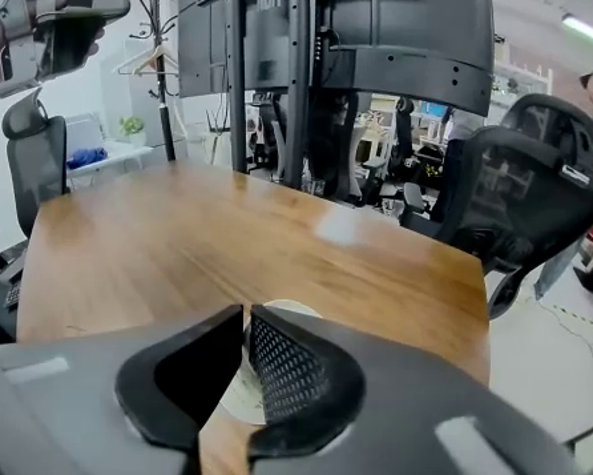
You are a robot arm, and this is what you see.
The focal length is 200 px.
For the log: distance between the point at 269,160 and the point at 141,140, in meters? 1.882 meters
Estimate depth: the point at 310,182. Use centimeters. 64.9 centimeters
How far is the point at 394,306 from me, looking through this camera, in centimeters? 23.8 centimeters
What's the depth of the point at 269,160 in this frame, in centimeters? 253.3 centimeters
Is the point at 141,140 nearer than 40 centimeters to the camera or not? no
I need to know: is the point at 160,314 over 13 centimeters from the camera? yes
